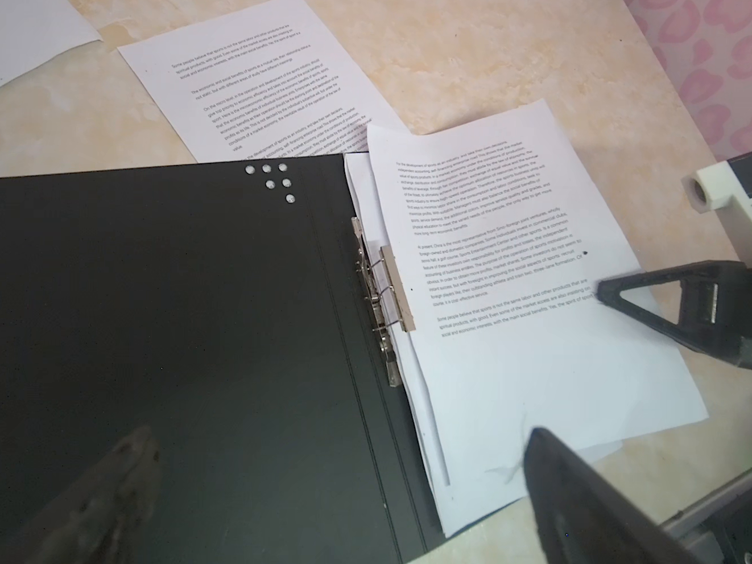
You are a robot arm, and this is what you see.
(1) Sliding the camera sideways to get the black folder out of the shot quickest, which way should it move, right or left?
Solution: right
(2) Which half of the frame is the worse place to drop a tool that must not touch the black folder, right or left?
Solution: left
